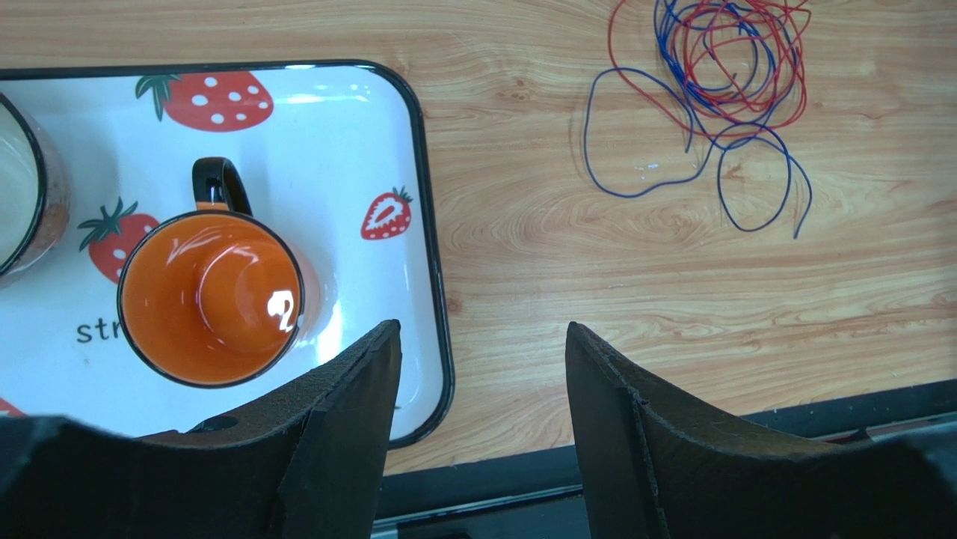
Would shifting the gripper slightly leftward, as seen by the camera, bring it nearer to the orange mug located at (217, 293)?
yes
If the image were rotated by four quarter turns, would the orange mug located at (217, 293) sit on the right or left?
left
